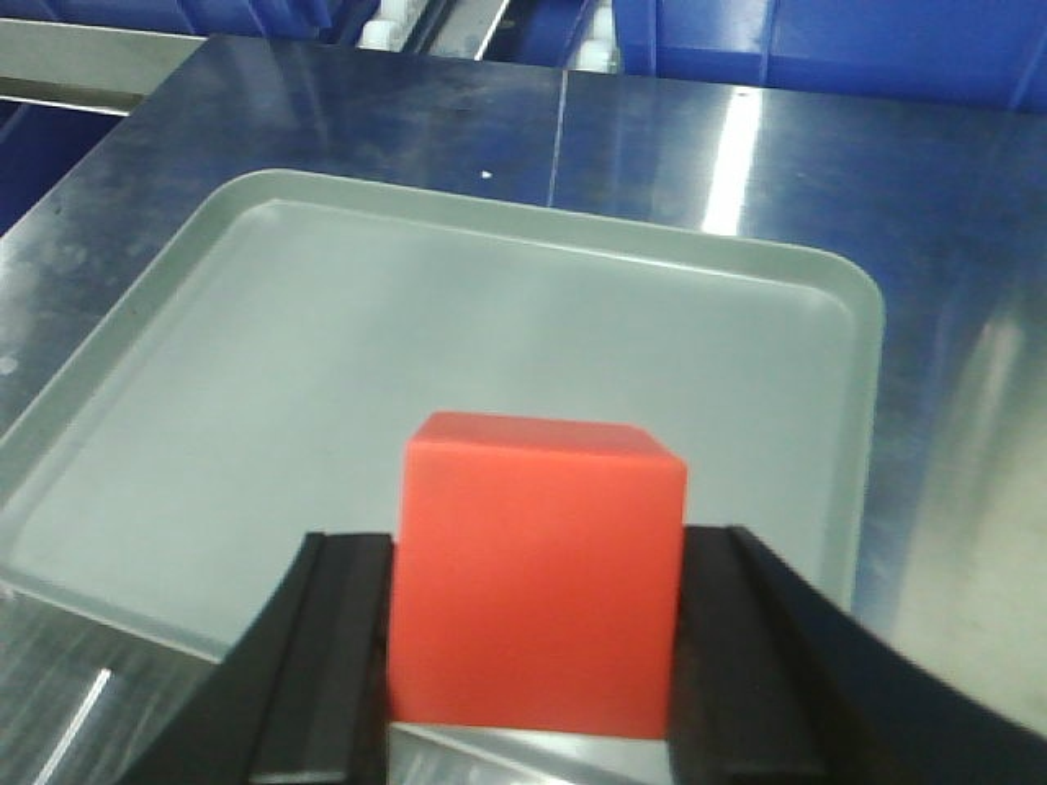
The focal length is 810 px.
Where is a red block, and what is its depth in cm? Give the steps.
Location: (539, 565)
Edges: (393, 564), (680, 584)
Apparent size = √((680 − 393)² + (584 − 564)²) = 288 px
Actual size ≈ 3.3 cm
Depth = focal length × actual size / apparent size = 810 × 3.3 / 288 = 9.3 cm
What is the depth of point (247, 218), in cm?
42.8
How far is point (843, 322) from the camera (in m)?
0.345
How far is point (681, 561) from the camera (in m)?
0.104
